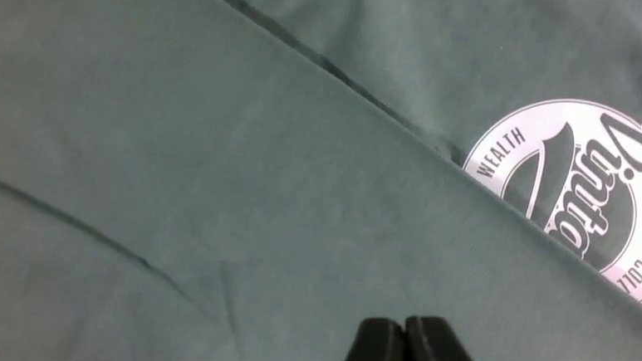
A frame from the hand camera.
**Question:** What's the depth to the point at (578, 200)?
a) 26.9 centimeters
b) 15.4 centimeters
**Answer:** a

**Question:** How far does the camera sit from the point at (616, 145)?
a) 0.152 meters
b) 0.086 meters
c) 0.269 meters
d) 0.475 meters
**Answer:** c

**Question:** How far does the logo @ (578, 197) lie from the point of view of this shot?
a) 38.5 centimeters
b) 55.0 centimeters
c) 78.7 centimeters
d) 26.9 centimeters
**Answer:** d

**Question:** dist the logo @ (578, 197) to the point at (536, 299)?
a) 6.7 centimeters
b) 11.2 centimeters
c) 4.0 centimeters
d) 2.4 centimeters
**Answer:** c

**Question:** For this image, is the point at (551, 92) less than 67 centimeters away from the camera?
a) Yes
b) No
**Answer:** a

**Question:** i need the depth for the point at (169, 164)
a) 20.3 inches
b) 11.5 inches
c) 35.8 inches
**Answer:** b

